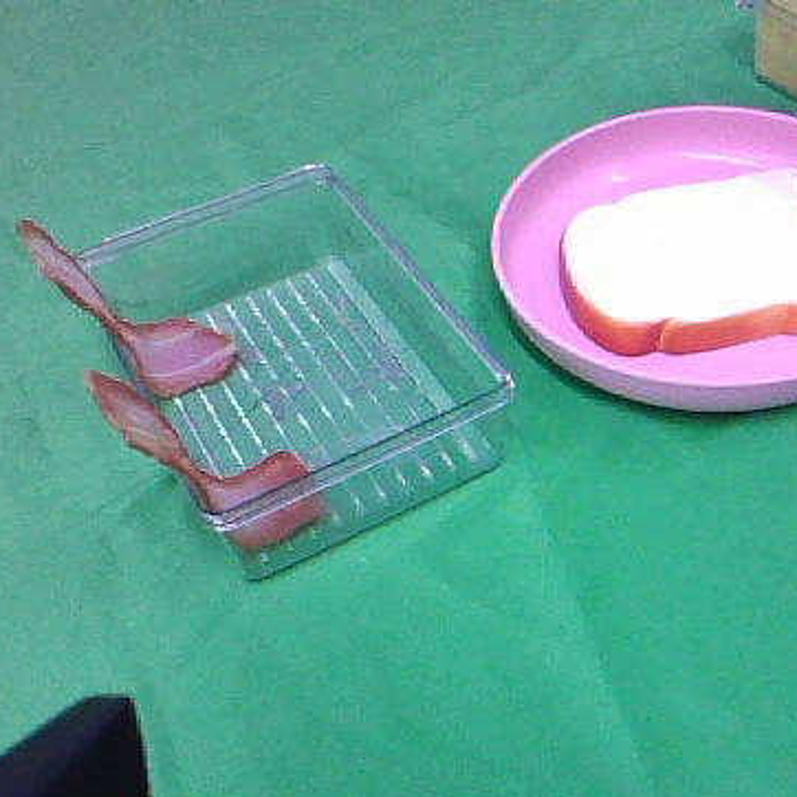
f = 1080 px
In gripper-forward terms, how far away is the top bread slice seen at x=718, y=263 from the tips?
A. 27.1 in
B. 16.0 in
B.
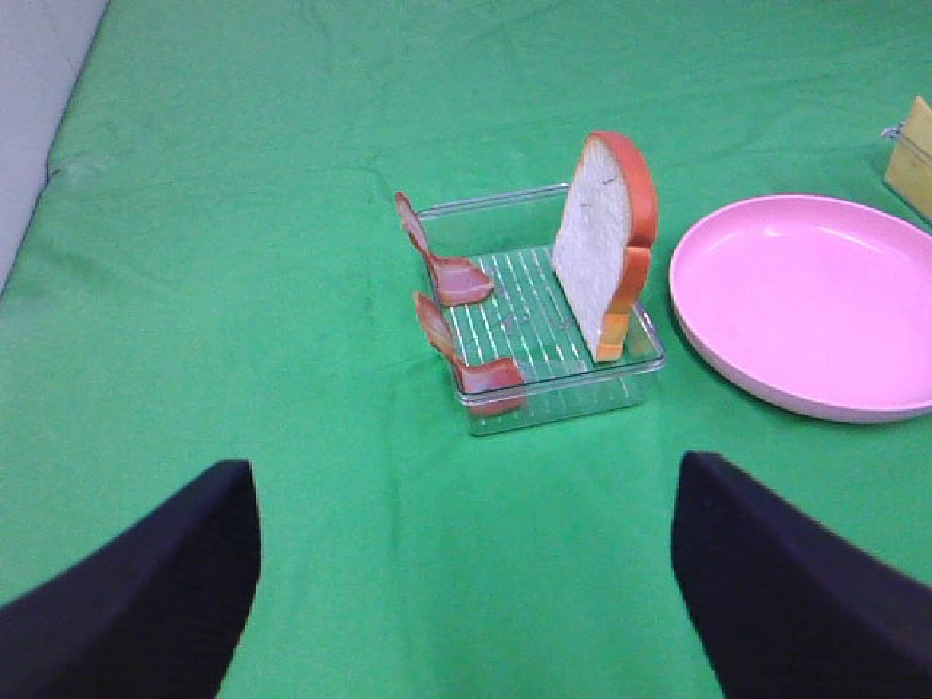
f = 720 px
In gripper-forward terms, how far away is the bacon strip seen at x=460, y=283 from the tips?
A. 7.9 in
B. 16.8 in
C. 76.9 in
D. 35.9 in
B.
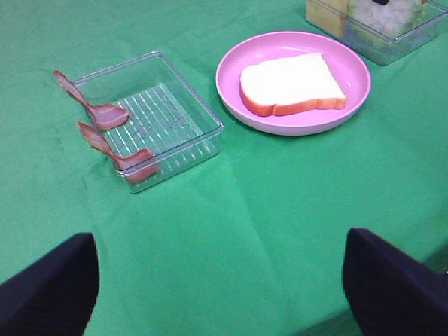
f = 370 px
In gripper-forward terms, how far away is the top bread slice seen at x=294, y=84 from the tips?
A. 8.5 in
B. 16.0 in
B.
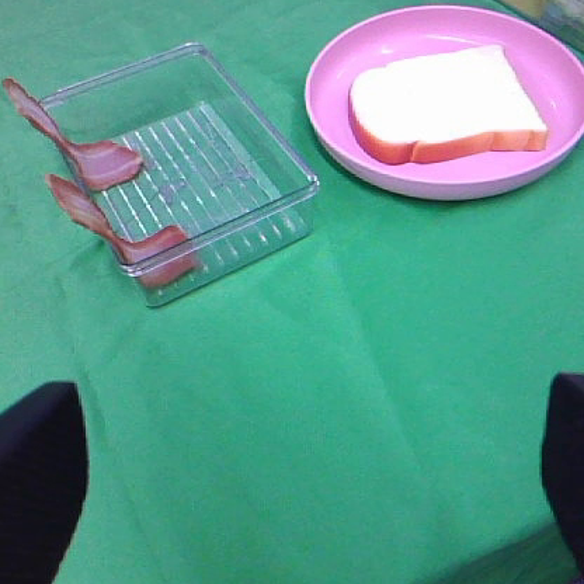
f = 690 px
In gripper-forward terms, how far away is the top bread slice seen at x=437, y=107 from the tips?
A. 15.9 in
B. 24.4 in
A.
